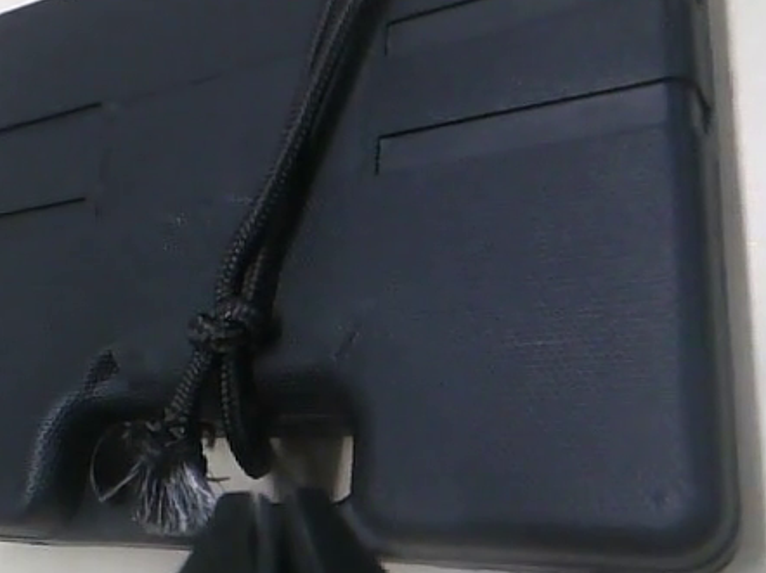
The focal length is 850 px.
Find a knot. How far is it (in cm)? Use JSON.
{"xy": [233, 329], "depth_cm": 22.4}
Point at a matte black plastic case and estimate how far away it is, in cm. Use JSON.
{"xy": [503, 300], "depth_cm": 20.4}
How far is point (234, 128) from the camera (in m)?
0.263
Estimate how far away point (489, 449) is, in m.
0.195
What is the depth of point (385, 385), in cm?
21.3
